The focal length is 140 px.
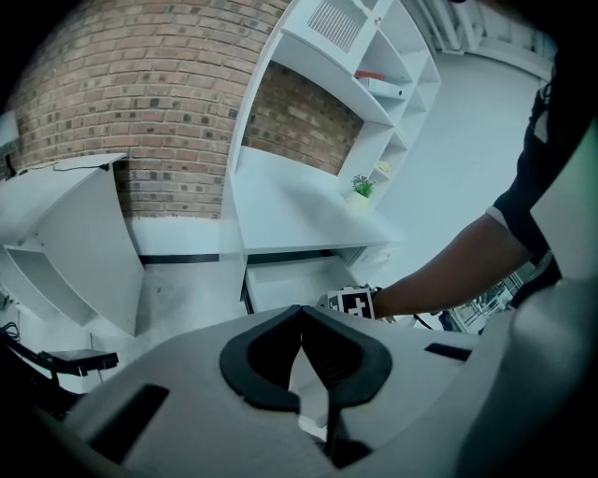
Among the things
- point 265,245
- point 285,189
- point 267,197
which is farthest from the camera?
point 285,189

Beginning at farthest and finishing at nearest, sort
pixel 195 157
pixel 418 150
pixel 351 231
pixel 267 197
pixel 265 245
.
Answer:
pixel 418 150 → pixel 195 157 → pixel 351 231 → pixel 267 197 → pixel 265 245

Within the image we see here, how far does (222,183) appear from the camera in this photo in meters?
0.713

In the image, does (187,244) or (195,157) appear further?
(187,244)

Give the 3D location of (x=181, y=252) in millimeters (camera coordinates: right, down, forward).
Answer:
(-808, 116, 809)

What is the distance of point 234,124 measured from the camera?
1.782ft

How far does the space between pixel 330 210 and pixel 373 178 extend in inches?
27.83

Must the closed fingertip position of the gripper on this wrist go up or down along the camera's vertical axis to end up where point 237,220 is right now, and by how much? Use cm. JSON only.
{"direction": "up", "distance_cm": 8.4}

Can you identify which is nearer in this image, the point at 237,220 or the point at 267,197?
the point at 237,220

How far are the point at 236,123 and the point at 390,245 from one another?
0.856m

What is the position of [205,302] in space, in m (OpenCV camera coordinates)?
(-0.586, 0.415, 0.741)

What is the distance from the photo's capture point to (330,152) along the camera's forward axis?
872mm

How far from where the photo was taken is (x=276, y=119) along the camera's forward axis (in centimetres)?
60.7

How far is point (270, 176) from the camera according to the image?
0.563m

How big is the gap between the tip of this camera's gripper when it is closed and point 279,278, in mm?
334

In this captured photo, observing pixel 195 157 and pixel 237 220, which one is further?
pixel 195 157

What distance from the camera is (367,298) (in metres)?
0.222

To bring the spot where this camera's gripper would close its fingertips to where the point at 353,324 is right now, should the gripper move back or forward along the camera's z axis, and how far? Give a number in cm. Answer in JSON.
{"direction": "back", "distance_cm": 4.3}

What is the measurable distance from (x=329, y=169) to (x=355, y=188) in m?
0.351

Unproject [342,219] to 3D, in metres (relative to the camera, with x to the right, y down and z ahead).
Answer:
(0.158, -0.058, 0.499)

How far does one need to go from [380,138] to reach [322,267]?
78.9 cm

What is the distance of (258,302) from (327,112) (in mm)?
993

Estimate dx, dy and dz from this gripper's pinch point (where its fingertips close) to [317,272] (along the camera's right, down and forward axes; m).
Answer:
(0.058, 0.079, 0.390)

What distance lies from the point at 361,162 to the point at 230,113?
762 mm

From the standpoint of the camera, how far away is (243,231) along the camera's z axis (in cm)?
25.1

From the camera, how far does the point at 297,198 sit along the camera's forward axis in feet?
1.584

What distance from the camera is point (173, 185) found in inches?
22.75
